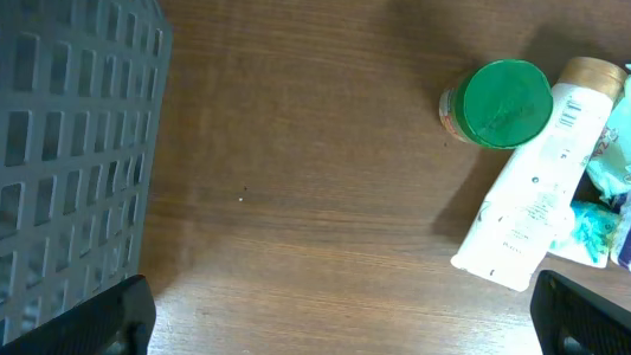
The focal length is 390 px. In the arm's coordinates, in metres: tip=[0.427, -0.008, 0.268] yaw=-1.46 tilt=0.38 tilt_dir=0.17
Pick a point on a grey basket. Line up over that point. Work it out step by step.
Grey basket: at (69, 38)
Going straight down, the gripper lands at: (351, 173)
Error right in the image ≈ -0.157 m
Error up in the image ≈ 0.092 m
Image right, in the arm's axes = (cos(yaw), sin(yaw)) = (cos(-1.46), sin(-1.46)) = (0.111, -0.994)
Image up, in the arm's axes = (-sin(yaw), cos(yaw)) = (0.994, 0.111)
Move = error right × image right + error up × image up = -0.157 × (0.111, -0.994) + 0.092 × (0.994, 0.111) = (0.074, 0.166) m
Goal = tip + move = (0.427, -0.008) + (0.074, 0.166) = (0.501, 0.158) m
Distance to move = √(0.074² + 0.166²) = 0.182 m
Already lined up (within 0.02 m)? 0.182 ≥ 0.02, so no
